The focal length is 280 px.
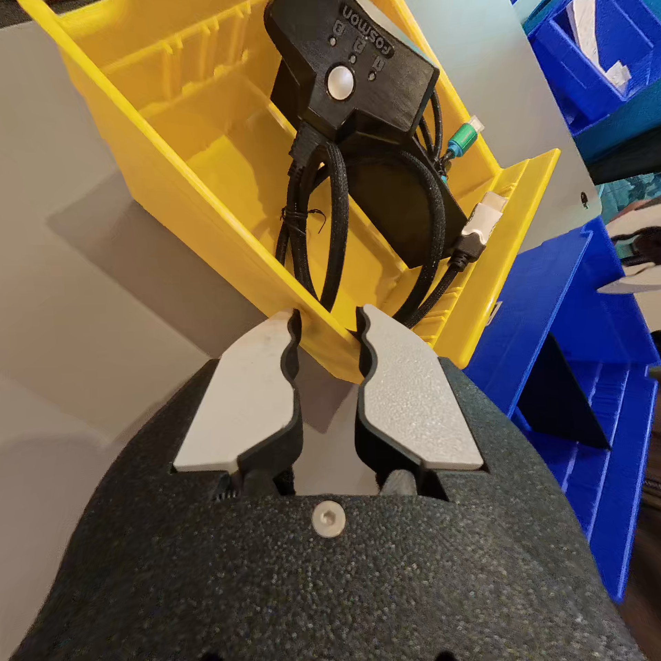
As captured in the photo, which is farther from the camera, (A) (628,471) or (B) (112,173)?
(A) (628,471)

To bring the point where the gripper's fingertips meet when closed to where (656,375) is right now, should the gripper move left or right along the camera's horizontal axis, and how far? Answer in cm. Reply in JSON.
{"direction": "right", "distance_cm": 43.2}

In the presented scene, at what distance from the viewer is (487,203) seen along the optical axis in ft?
0.655

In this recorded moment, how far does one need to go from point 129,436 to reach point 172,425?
122mm

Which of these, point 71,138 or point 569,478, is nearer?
point 71,138

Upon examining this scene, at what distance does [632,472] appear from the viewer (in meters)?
0.273

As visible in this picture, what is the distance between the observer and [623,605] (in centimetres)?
25.9

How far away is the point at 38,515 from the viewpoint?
139mm

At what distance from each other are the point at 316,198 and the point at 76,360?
0.642 ft

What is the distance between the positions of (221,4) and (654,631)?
0.546 meters

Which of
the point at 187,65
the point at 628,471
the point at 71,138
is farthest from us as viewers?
the point at 628,471

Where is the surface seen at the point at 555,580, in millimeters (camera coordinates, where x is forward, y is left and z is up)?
(45, -37, -41)

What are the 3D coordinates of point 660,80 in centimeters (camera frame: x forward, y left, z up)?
(61.3, -72.9, 55.3)

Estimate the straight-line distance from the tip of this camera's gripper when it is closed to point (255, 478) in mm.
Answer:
95

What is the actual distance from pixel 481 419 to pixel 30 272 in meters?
0.218

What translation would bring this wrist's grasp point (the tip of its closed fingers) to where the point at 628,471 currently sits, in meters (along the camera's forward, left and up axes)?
(0.131, -0.296, -0.150)

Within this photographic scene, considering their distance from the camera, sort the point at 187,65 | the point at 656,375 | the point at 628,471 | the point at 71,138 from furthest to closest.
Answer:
1. the point at 656,375
2. the point at 628,471
3. the point at 71,138
4. the point at 187,65

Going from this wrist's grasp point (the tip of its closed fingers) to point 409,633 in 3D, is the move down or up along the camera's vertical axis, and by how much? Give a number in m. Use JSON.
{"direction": "down", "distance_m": 0.051}

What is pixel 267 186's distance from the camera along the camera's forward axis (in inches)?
8.43

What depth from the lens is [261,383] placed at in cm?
8.4

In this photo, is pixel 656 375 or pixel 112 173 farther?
pixel 656 375

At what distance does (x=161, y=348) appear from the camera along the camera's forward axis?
6.78 inches

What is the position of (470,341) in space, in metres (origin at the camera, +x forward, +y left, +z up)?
(0.161, -0.081, -0.006)

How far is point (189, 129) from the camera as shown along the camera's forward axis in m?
0.164

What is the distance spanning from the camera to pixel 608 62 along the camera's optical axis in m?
0.643

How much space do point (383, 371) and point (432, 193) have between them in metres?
0.133

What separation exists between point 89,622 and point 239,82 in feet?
0.769
